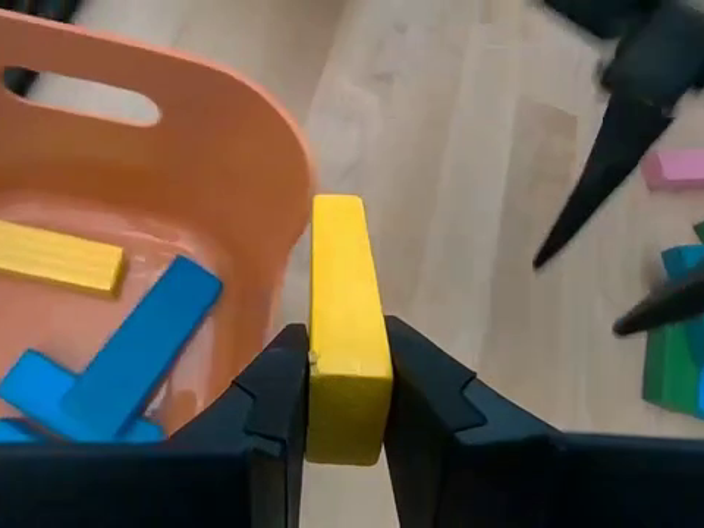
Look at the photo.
Input: Suppose the frame gets spun around a half turn. Would the yellow bar located at (349, 354) then be to the left or right of the blue bar located at (104, 401)?
Output: Left.
Input: When the yellow bar located at (349, 354) is pulled away from the blue bar located at (104, 401), which side of the yellow bar located at (349, 354) goes last, left or right?
Output: Left.
Input: A rangefinder aimed at the blue bar located at (104, 401) accidentally measured the yellow bar located at (349, 354) instead. Is the resulting reading for the blue bar located at (104, 401) too low or too high?
Output: Too low.
Input: If they were exactly equal in size, which would fill more of the frame: the yellow bar located at (349, 354) or the blue bar located at (104, 401)?
Output: The yellow bar.
